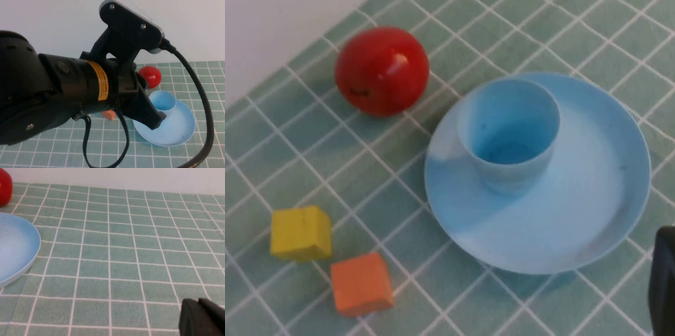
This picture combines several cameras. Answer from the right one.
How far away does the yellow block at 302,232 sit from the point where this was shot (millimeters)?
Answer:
roughly 418 millimeters
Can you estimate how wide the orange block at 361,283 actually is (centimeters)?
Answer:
roughly 4.2 centimeters
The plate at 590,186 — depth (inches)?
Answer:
roughly 18.0 inches
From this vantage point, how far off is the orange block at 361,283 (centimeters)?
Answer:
roughly 40.0 centimeters
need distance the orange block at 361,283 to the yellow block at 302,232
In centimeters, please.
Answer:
roughly 6.3 centimeters
